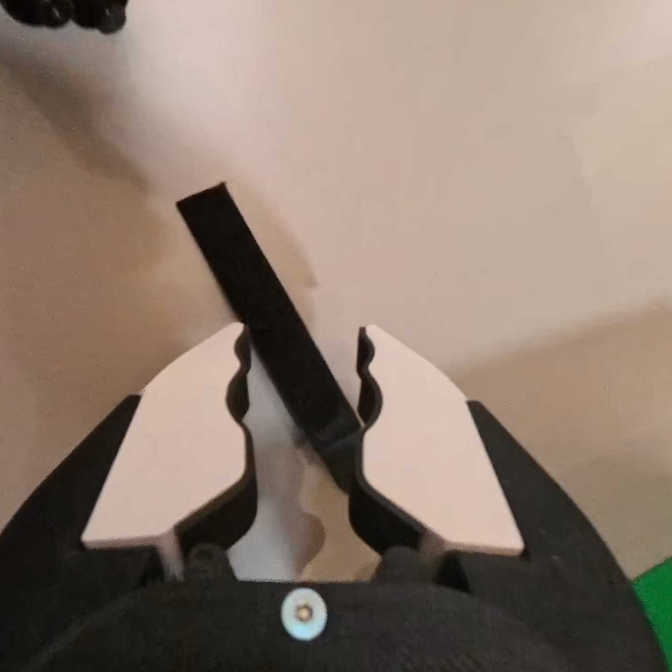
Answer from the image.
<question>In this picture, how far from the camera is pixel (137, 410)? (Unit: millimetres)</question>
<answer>Roughly 84 millimetres from the viewpoint.</answer>
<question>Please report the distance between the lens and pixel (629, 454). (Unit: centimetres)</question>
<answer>Maybe 22.2 centimetres.</answer>
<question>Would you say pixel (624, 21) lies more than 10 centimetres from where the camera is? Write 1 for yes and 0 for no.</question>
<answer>1</answer>
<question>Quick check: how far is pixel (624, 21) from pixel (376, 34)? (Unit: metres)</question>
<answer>Close to 0.159 metres.</answer>
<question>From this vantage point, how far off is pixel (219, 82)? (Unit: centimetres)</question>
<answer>Estimated at 15.7 centimetres.</answer>
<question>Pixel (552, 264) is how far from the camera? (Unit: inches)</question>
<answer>I'd say 8.3 inches.</answer>
